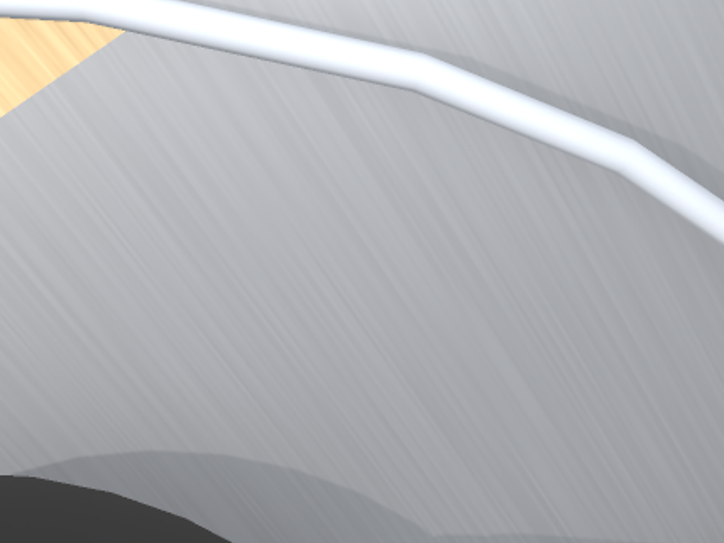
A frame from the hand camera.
Looking through the camera, the spot at (119, 405) is about 0.147 m away.
In camera coordinates, the spot at (263, 269) has a depth of 0.137 m.
Along the camera's viewing axis, the spot at (599, 508) is 0.157 m out.
The 3D distance between the spot at (714, 530) and the spot at (119, 405) comes to 0.114 m.
From the viewpoint of this photo, the spot at (555, 466) is 0.153 m away.
The range from the camera to the spot at (215, 501) is 0.155 m.
